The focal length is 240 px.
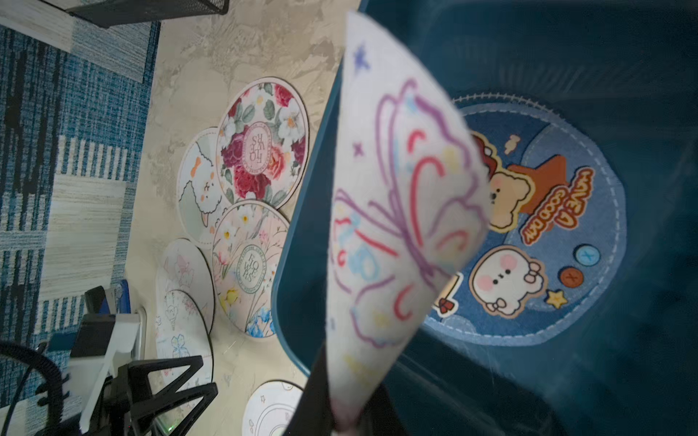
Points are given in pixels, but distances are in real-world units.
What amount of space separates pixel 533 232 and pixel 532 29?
0.149 m

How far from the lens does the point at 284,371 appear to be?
1.038ft

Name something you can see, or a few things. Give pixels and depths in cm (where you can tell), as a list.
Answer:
- white coaster [397, 226]
- blue coaster [548, 226]: 18.2 cm

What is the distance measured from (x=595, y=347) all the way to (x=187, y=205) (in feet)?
1.732

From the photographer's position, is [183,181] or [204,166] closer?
[204,166]

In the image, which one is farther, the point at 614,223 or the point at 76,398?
the point at 76,398

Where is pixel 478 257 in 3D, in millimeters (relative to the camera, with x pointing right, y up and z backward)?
(111, -31, -203)

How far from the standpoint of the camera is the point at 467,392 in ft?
0.685

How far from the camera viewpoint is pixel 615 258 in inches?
6.52

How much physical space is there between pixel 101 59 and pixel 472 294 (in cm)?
75.0

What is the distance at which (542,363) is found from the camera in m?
0.186

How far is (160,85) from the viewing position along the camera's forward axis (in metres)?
0.484

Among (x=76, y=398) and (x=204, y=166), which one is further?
(x=204, y=166)

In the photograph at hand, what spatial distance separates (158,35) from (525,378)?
82.0 cm

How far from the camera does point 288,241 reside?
0.218 m

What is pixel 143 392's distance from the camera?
0.979 ft

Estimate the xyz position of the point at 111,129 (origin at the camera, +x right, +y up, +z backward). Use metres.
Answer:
(-0.505, 0.176, -0.529)

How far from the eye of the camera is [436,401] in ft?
0.685
